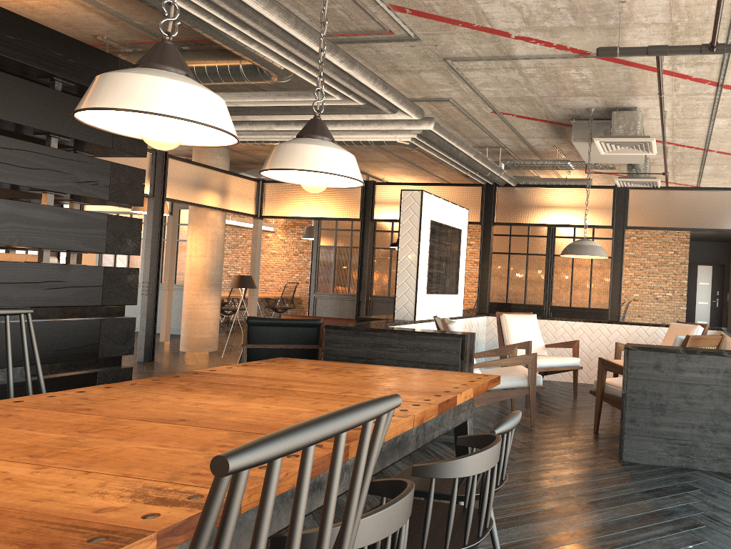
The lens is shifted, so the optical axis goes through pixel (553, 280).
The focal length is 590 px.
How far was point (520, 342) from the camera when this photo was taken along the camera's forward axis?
258 inches

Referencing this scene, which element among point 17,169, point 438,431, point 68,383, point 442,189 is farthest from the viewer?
point 442,189

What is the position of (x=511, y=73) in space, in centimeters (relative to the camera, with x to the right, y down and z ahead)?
(-38, -184, 530)

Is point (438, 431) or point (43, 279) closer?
point (438, 431)

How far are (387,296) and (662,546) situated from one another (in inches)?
325

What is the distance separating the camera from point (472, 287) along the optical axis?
1391cm

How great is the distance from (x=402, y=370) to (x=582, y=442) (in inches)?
92.8

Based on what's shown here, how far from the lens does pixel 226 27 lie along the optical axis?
374cm

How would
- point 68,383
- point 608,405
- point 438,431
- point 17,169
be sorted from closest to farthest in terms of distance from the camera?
point 438,431 → point 17,169 → point 68,383 → point 608,405

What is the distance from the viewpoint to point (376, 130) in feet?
19.8

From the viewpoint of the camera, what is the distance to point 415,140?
21.2 feet

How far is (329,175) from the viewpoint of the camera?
236 cm

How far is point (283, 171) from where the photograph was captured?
227 cm

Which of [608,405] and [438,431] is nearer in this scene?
[438,431]

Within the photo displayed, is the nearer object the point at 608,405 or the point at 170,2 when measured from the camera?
the point at 170,2

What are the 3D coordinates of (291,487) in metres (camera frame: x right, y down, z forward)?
(-0.55, 0.44, 1.25)

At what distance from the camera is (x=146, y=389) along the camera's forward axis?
2.00m

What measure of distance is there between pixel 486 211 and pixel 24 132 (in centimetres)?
551

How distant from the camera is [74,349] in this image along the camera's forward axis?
4.18 metres

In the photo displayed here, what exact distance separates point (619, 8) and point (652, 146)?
7.34 ft

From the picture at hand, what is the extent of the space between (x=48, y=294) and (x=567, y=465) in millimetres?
3678

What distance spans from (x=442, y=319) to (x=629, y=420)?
5.93ft

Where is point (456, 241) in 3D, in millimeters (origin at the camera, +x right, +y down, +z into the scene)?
(-1120, -442, 6825)
